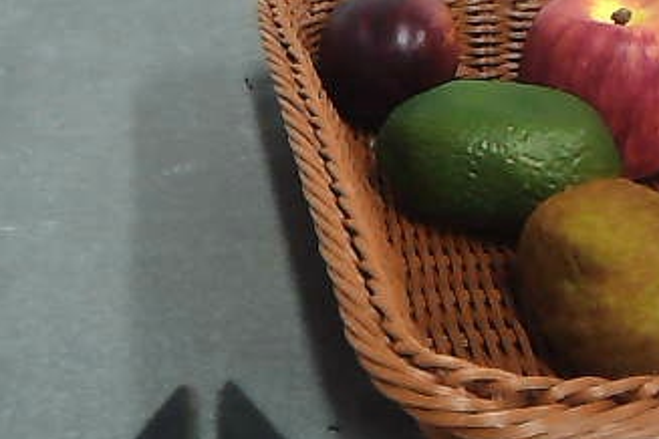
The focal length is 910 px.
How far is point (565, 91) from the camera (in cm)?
32.8
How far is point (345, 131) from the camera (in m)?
0.399
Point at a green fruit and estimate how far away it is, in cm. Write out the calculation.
Location: (472, 152)
Edge pixels: (397, 196), (582, 101)
Apparent size = √((582 − 397)² + (196 − 101)²) = 208 px
Physical size ≈ 7.1 cm
Depth = focal length × physical size ÷ apparent size = 910 × 7.1 ÷ 208 = 31.1 cm
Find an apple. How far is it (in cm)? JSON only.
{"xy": [629, 51], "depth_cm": 33.2}
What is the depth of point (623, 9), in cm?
34.7
